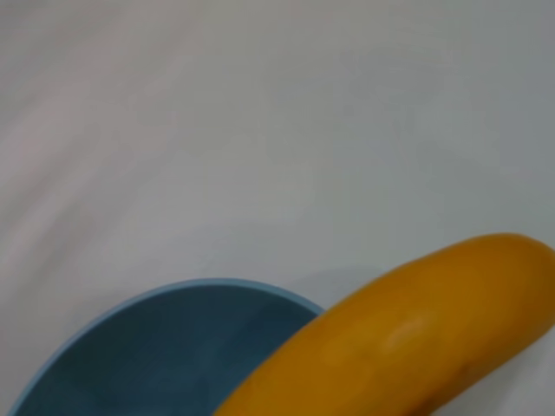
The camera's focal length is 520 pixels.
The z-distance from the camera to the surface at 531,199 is 11.5 inches.
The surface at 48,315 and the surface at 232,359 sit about 4.5 inches from each other.
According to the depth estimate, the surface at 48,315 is 11.5 inches from the camera.
